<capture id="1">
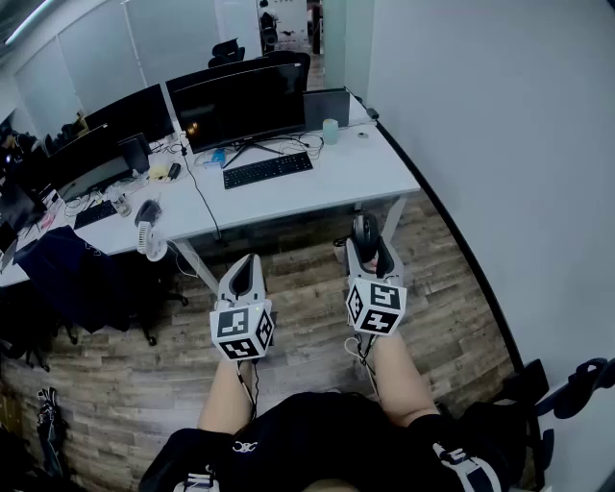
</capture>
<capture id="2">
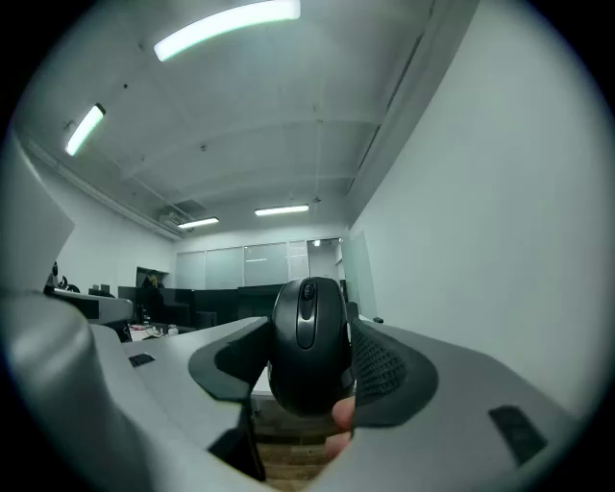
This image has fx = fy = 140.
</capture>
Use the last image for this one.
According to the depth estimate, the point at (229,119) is 5.7 feet from the camera.
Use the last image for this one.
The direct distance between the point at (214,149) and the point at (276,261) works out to 10.7 feet.
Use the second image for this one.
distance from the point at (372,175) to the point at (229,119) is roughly 10.1 feet
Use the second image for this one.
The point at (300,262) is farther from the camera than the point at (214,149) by 5.6 feet.
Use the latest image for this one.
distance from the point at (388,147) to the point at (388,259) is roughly 6.8 feet
